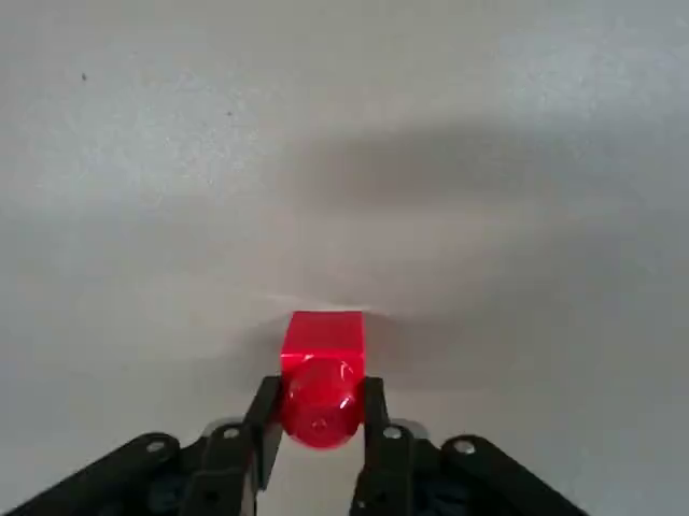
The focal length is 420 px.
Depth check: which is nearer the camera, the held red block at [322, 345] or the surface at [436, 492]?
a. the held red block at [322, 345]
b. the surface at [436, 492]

b. the surface at [436, 492]

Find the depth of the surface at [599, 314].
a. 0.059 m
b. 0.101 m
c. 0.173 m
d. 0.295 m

c. 0.173 m

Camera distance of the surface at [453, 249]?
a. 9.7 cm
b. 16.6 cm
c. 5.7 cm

b. 16.6 cm

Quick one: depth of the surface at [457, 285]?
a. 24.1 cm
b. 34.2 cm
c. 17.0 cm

c. 17.0 cm

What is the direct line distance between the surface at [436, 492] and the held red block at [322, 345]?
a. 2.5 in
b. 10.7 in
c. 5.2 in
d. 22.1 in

a. 2.5 in

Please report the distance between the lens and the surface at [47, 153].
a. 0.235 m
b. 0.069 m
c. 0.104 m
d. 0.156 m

d. 0.156 m

